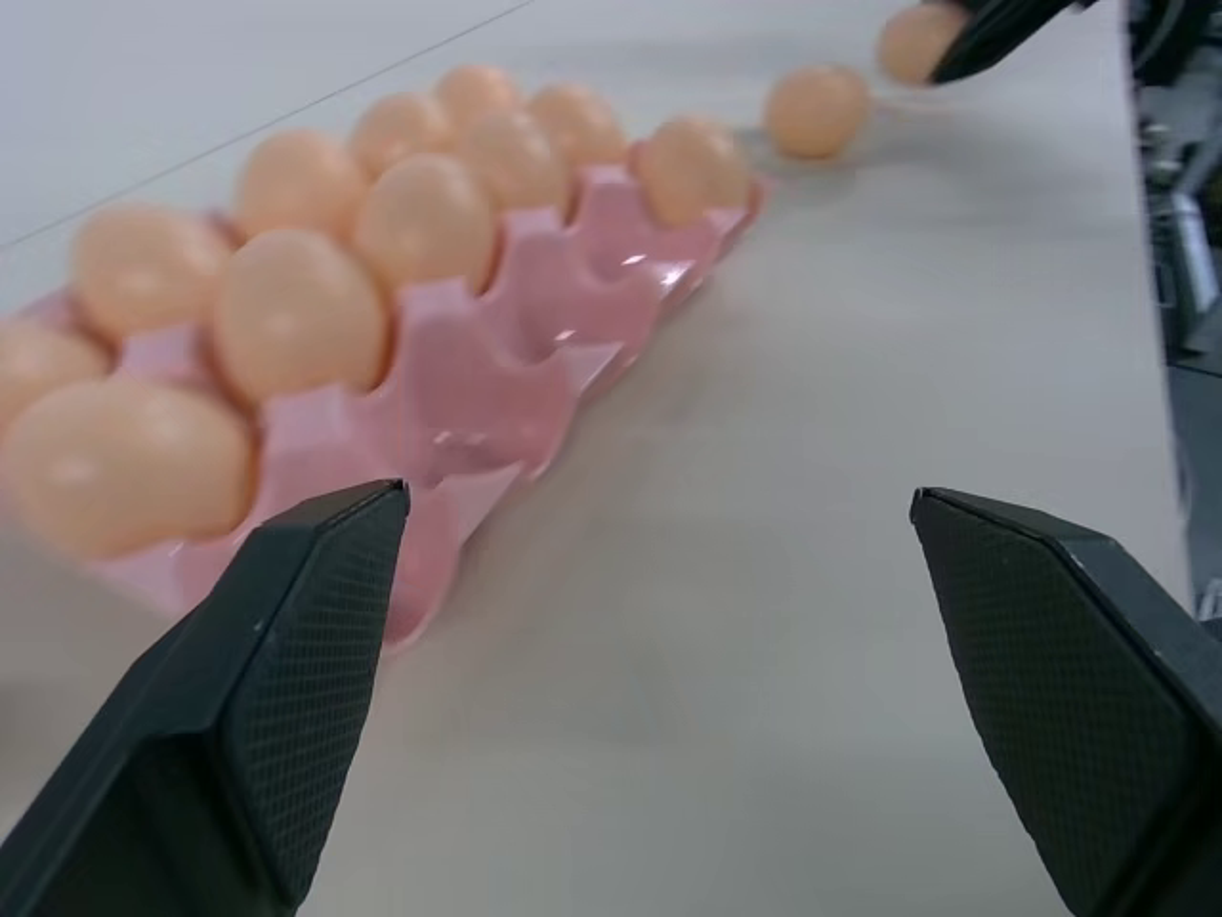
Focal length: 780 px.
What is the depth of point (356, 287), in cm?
16.6
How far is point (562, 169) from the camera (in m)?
0.222
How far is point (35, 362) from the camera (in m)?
0.159
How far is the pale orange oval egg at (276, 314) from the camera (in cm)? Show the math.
True size: about 3.4 cm
Edges: (213, 322), (380, 303)
Size in the image = sqrt((380 - 213)^2 + (322 - 303)^2) = 168 px
Depth = focal length * true size / size in the image = 780 * 3.4 / 168 = 15.8 cm
